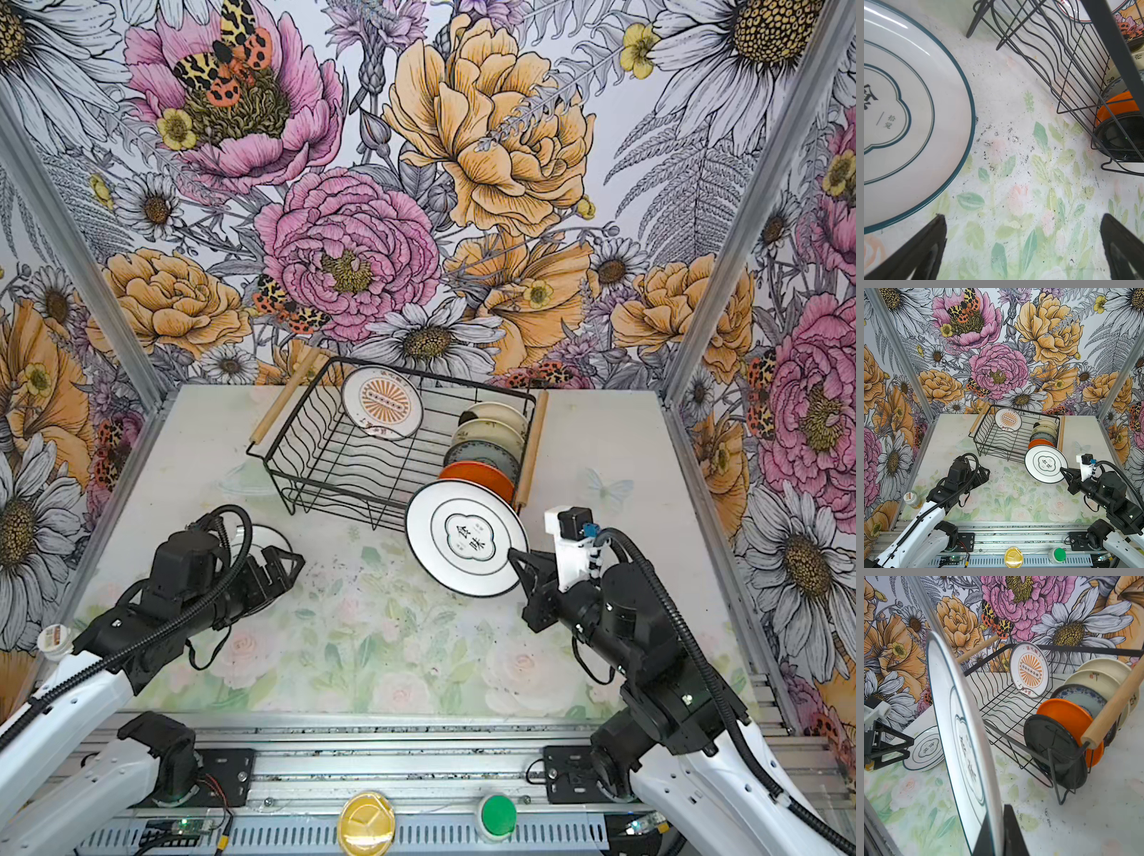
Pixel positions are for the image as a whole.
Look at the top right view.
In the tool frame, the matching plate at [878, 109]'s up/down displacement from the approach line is 4.6 centimetres up.
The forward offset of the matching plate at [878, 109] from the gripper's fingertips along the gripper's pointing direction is 7.0 centimetres.
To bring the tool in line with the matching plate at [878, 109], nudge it left.
